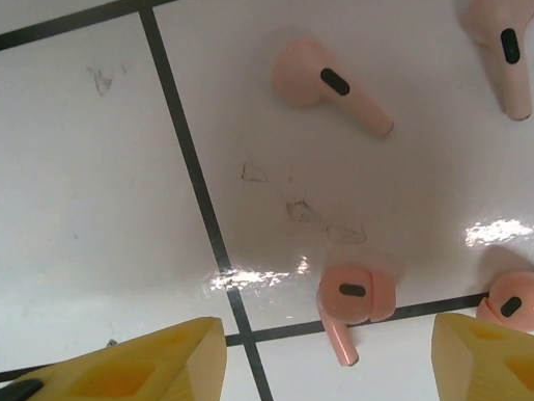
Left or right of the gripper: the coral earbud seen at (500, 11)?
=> right
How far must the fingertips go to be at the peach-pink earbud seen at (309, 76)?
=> 0.06 metres
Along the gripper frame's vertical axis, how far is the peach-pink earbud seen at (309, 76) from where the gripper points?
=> up: 0.05 metres
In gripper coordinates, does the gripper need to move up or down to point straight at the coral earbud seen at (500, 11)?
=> up
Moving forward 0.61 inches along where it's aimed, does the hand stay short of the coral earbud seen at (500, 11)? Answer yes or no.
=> yes
